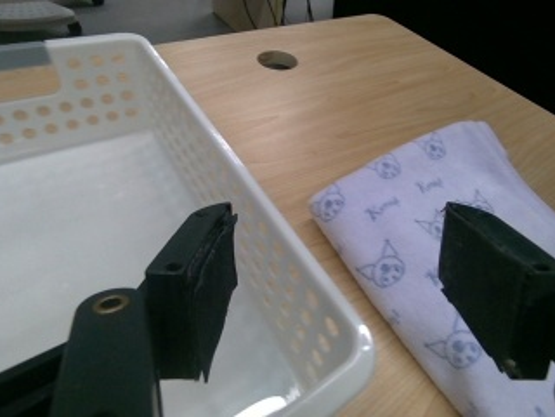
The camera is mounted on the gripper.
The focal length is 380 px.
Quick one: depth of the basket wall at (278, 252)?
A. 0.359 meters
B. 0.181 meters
B. 0.181 meters
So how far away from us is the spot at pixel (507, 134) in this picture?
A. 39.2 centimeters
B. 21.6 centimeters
A. 39.2 centimeters
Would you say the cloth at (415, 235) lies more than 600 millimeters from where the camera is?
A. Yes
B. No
B. No
